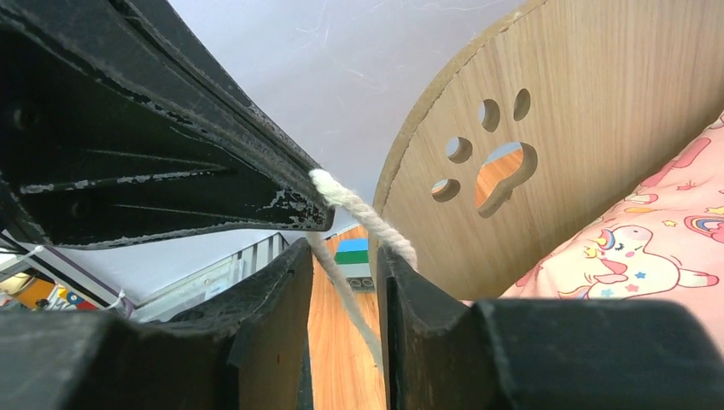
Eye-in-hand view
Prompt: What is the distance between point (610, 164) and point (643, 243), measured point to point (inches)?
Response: 3.6 inches

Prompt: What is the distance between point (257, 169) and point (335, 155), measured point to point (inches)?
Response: 17.4 inches

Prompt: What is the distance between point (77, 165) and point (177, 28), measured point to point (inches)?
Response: 1.7 inches

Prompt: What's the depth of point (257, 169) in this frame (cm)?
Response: 10.0 centimeters

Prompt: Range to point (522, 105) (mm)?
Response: 201 millimeters

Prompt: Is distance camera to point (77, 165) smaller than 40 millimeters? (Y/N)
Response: N

